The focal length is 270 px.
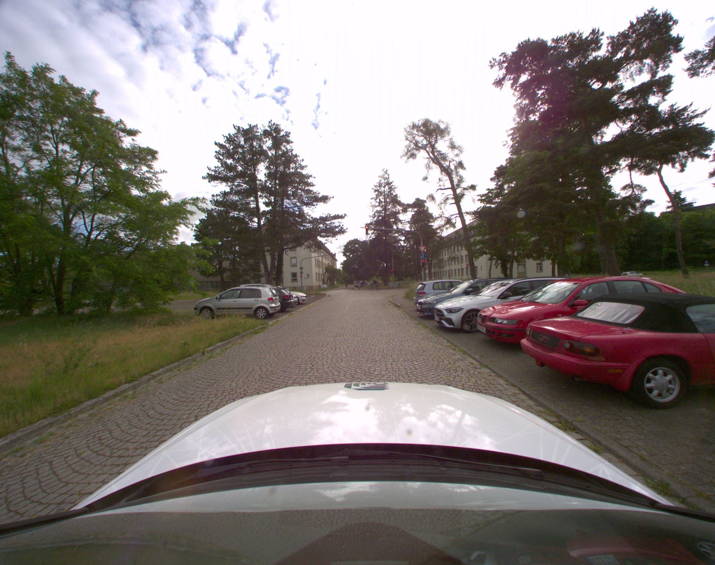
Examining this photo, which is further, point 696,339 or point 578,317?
point 578,317

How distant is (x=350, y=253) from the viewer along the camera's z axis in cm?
7118

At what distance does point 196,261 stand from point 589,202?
17.7 meters

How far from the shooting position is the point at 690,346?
3.06 m

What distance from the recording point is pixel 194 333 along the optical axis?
7929 millimetres

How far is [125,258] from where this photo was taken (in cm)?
1150

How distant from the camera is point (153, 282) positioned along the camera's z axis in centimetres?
1077

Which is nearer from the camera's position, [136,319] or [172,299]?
[136,319]

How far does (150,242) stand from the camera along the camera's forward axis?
10.7 meters

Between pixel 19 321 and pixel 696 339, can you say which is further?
pixel 19 321

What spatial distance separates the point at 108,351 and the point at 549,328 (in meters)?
9.28

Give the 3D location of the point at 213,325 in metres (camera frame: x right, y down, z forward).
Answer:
(-5.08, 1.50, 9.14)

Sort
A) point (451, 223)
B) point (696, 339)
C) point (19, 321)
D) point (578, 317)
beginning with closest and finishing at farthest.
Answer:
point (696, 339), point (578, 317), point (19, 321), point (451, 223)

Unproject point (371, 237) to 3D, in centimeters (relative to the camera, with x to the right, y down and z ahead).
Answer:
(196, -922, 5816)

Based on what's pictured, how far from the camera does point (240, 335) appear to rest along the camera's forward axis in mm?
8458

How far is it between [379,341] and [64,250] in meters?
11.4

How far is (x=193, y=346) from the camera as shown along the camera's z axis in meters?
6.38

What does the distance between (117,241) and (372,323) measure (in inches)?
393

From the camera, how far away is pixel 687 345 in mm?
3062

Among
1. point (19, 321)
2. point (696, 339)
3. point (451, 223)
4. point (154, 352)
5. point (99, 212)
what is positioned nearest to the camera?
point (696, 339)

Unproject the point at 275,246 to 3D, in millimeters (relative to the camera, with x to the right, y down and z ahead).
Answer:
(-9234, -3564, 28364)

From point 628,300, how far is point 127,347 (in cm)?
1048

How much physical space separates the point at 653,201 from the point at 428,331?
11.9m
